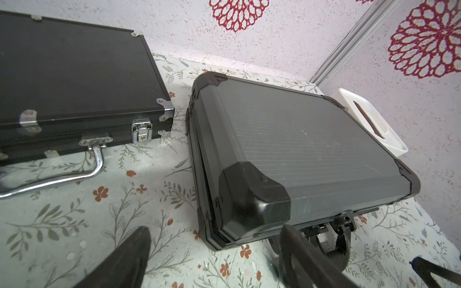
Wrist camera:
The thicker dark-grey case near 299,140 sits 16 centimetres from the gripper's fingertips.
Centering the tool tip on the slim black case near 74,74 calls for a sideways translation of 18 centimetres to the left.
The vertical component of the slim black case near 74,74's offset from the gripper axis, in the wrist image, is 7 centimetres up.
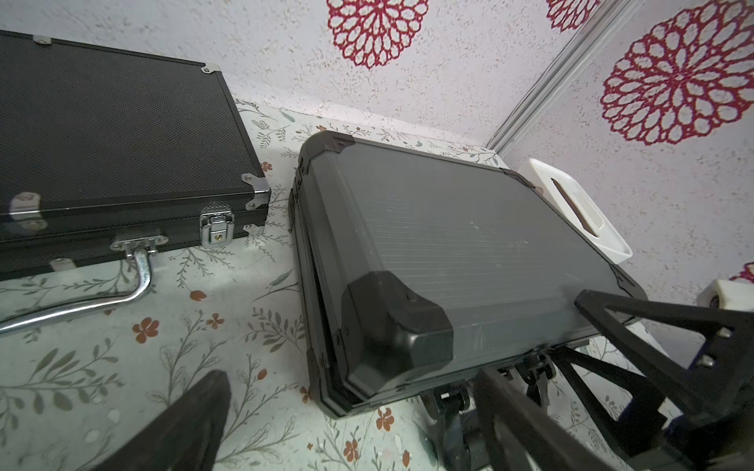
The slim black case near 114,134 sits 26 centimetres from the gripper's fingertips.
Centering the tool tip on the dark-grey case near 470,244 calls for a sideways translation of 8 centimetres to the right.
